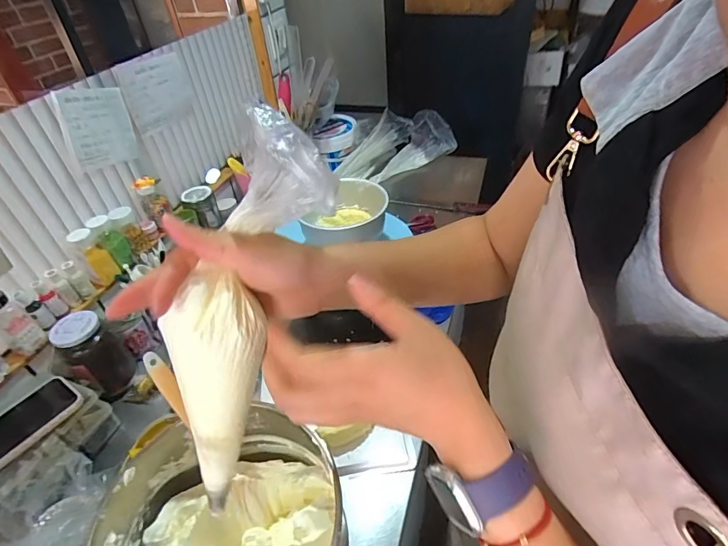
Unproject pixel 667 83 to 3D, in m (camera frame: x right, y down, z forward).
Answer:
(0.134, -0.084, 0.186)

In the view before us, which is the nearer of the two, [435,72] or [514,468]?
[514,468]

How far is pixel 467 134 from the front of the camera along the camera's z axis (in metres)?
2.125

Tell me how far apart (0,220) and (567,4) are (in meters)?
2.631

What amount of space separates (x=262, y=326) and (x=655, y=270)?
0.809ft

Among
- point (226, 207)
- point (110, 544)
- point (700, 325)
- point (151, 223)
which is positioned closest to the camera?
point (700, 325)

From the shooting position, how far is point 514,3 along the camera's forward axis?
1720mm

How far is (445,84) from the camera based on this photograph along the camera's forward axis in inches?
74.20

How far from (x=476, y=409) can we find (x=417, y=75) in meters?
1.785

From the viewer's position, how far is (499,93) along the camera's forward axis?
204.7 centimetres

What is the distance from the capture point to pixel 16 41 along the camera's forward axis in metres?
1.706

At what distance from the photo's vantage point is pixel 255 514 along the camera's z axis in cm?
49.2

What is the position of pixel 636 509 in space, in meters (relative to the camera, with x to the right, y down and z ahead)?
(0.127, 0.110, 0.195)

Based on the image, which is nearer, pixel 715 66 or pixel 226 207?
pixel 715 66

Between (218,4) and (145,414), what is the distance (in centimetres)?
112.6

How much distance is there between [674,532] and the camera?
178 millimetres

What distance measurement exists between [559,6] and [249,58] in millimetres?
1896

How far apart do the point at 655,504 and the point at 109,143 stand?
0.896m

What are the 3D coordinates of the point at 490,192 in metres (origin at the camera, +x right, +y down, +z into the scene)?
(0.692, -0.441, 2.291)

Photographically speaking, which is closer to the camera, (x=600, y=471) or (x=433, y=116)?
(x=600, y=471)

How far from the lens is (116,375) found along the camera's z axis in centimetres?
75.0

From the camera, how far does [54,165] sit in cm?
69.0

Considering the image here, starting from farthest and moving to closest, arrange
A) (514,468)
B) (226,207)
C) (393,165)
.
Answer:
(393,165)
(226,207)
(514,468)
